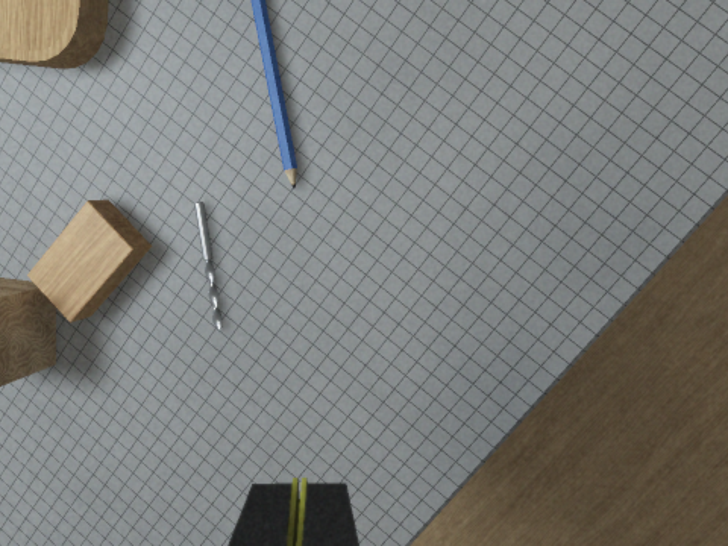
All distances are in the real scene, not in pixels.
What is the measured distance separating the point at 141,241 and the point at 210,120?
0.081m

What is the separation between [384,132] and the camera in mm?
347

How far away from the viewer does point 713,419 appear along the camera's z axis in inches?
43.07

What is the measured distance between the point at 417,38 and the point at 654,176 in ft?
0.448

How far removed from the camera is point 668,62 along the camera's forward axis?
31.2 cm

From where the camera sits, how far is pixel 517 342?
1.135 ft

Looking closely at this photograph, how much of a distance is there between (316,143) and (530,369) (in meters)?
0.167

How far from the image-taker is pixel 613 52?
0.317 meters

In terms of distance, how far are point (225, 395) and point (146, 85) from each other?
18.5 centimetres

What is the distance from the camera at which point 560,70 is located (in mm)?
323

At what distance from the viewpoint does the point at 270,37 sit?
0.348 meters

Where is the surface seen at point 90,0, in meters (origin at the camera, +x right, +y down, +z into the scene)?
(-0.150, -0.149, 0.357)

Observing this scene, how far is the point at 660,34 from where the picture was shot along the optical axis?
0.311 metres

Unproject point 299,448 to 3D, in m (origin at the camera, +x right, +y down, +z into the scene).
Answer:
(-0.038, 0.102, 0.383)
